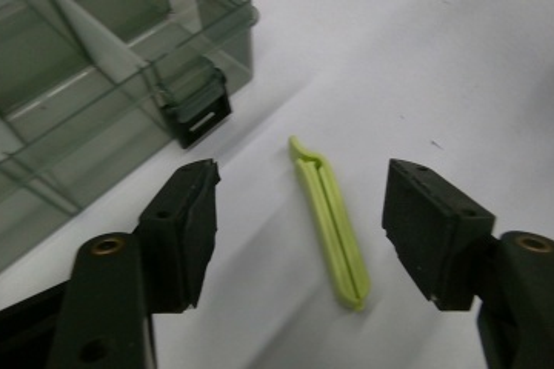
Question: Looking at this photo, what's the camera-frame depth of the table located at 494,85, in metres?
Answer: ~0.160 m

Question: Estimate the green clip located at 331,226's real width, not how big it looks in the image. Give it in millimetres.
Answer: ~11 mm

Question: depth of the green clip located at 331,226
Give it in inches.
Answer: ~4.5 in

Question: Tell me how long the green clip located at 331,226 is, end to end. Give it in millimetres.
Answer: ~58 mm

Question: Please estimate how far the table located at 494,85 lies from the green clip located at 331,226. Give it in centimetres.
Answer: ~11.5 cm

